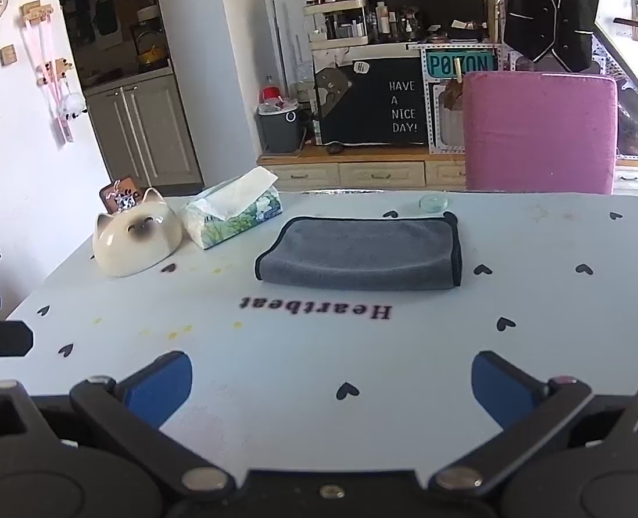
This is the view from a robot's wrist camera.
Q1. Which one is more distant from the lens: pixel x=272, y=69 or pixel x=84, y=221?
A1. pixel x=272, y=69

Q2. Give me the depth of pixel x=367, y=453.
A2. approx. 40 centimeters

Q3. Depth reading at pixel x=279, y=428?
A3. approx. 44 centimeters

Q4. Find the depth of pixel x=504, y=139.
A4. approx. 179 centimeters

Q5. Give me the depth of pixel x=304, y=180.
A5. approx. 253 centimeters

Q6. Is distance camera to pixel x=622, y=507 smaller than 3.3 centimeters?
A6. nope

